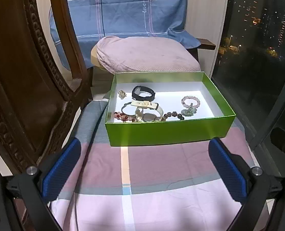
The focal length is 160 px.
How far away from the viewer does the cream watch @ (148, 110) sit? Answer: 16.4 inches
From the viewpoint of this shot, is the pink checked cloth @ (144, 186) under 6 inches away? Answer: No
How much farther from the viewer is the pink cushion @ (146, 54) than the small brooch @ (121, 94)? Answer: 2.8 inches
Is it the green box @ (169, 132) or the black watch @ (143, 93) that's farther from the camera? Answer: The black watch
